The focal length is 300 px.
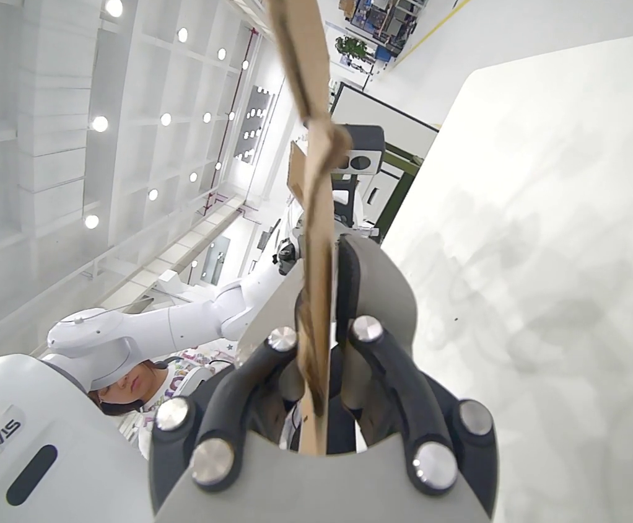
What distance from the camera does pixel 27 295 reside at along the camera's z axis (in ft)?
13.494

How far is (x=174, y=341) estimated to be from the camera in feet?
1.910

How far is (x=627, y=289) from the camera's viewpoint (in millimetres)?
161

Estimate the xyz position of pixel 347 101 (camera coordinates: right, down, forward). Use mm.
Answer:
(157, -836, 1483)

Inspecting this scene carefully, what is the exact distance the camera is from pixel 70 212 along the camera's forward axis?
4.497 m

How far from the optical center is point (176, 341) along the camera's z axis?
583 mm

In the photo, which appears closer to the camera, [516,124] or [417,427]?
[417,427]

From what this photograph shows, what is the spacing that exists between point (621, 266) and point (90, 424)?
0.605 m

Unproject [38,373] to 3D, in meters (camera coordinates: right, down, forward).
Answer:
(-0.387, 0.156, 0.412)

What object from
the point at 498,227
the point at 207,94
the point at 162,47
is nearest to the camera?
the point at 498,227

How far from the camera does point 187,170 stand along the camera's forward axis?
6063 mm

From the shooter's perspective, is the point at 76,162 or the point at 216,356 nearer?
the point at 216,356

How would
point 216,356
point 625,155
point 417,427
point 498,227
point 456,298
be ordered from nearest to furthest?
point 417,427, point 625,155, point 498,227, point 456,298, point 216,356

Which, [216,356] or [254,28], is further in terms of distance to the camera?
[254,28]

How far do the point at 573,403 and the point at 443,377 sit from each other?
15.2 centimetres

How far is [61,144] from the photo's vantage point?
3975 millimetres

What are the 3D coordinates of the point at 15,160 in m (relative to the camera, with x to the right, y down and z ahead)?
(-3.731, -1.239, 3.586)

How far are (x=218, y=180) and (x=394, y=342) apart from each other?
7.224m

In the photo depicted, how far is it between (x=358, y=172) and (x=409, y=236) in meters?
0.317

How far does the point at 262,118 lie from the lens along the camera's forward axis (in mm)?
6155

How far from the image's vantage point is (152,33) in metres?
3.952

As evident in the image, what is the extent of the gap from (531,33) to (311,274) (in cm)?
207.0

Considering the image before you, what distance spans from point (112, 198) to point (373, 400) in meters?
5.693
